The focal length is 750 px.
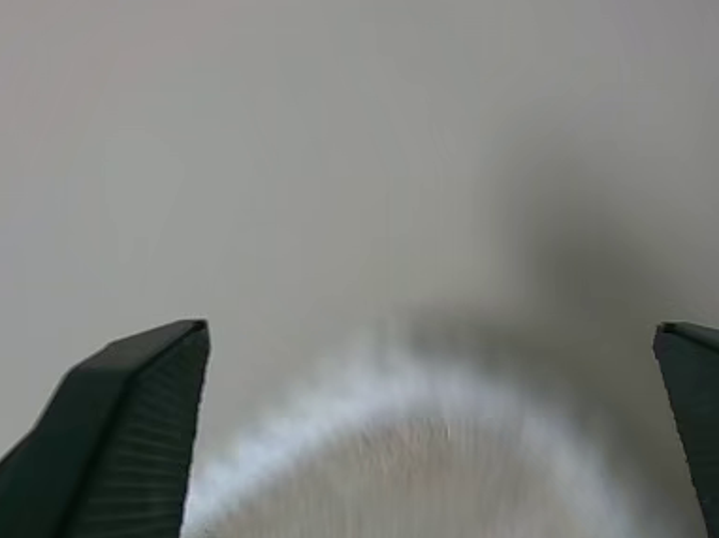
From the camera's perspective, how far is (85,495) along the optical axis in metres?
0.060

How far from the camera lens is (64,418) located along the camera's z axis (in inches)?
2.67

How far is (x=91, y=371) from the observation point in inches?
2.97

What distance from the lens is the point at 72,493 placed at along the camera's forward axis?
0.060 metres

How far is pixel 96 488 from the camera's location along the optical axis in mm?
62

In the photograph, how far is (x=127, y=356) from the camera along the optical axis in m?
0.081

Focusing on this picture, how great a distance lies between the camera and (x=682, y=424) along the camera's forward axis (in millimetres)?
96

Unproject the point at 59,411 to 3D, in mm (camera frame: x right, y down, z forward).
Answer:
(-28, 13, 69)

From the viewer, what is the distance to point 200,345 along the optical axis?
0.096 metres

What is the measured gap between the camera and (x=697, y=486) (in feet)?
0.301
